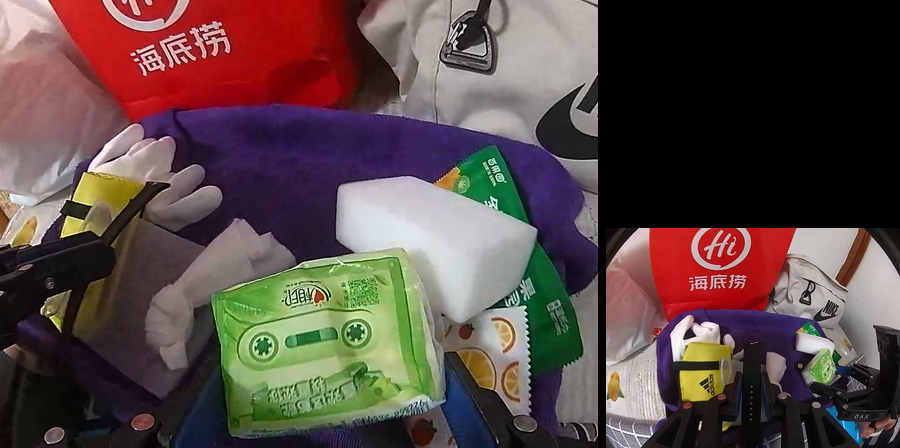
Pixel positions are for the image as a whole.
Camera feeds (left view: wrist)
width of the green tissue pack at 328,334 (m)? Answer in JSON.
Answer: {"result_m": 0.071}
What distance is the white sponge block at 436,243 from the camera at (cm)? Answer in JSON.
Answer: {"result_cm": 11.7}
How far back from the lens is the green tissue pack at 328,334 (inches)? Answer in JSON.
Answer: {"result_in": 4.0}
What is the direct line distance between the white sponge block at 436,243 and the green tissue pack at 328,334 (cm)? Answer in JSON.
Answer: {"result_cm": 5.1}
